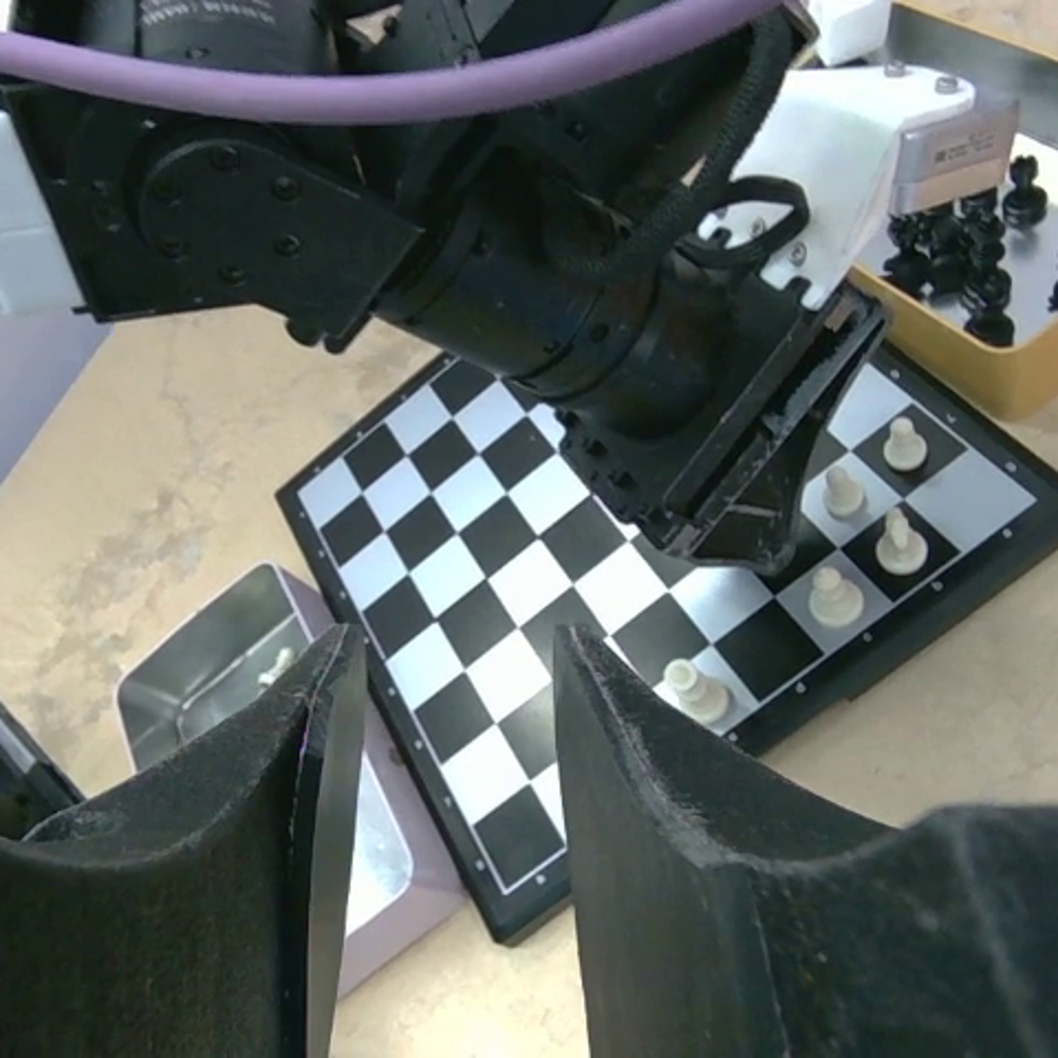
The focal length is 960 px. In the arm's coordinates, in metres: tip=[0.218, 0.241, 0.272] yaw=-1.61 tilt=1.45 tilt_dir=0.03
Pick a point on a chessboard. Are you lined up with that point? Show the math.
Chessboard: pixel (466, 549)
Spot straight below the gripper: (807, 908)
Error right in the image: about -0.128 m
Error up in the image: about 0.173 m
Image right, in the arm's axes = (cos(yaw), sin(yaw)) = (cos(-1.61), sin(-1.61)) = (-0.039, -0.999)
Image up, in the arm's axes = (-sin(yaw), cos(yaw)) = (0.999, -0.039)
Move = error right * image right + error up * image up = -0.128 * (-0.039, -0.999) + 0.173 * (0.999, -0.039) = (0.178, 0.121) m
Target = tip + move = (0.218, 0.241) + (0.178, 0.121) = (0.396, 0.362) m
Length of the move = sqrt(0.178^2 + 0.121^2) = 0.215 m
Lined up (within 0.02 m)? 0.215 >= 0.02, so no
